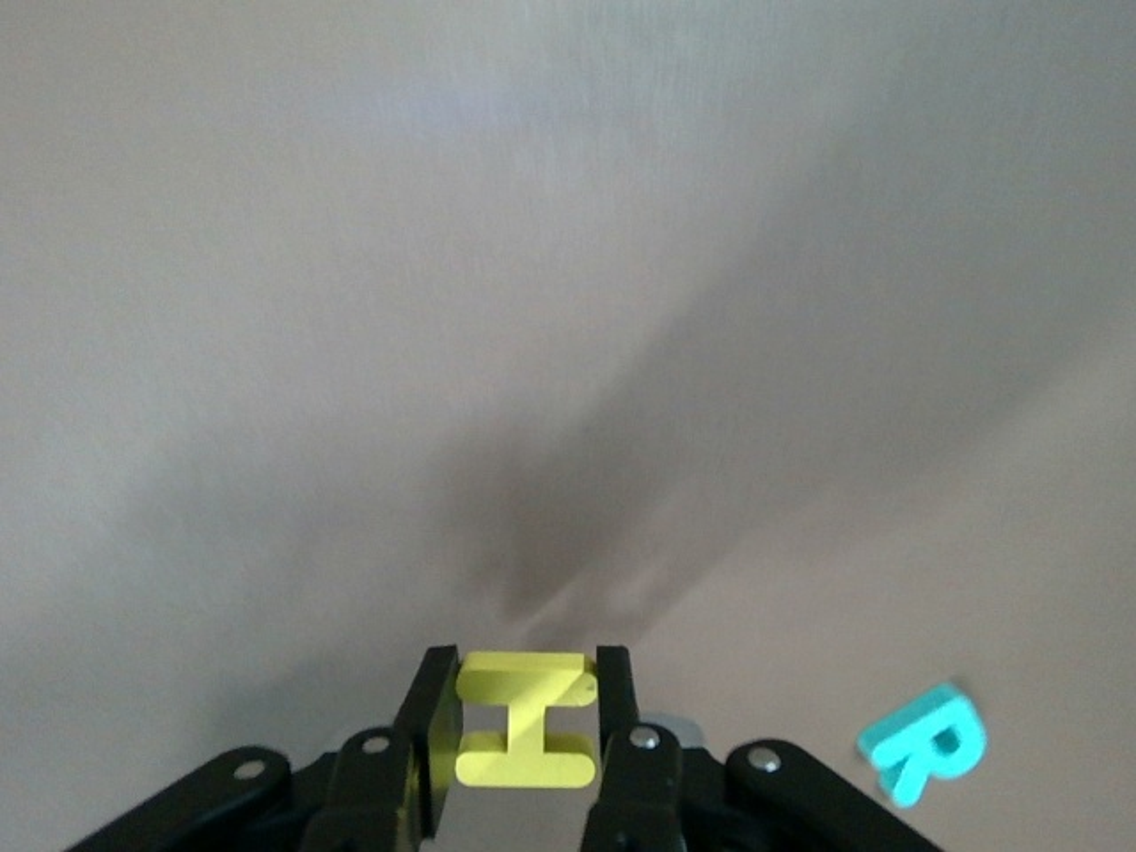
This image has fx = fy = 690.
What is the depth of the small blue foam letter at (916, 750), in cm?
20.9
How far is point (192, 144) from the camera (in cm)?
16.3
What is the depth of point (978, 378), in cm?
19.2
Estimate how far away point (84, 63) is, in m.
0.157
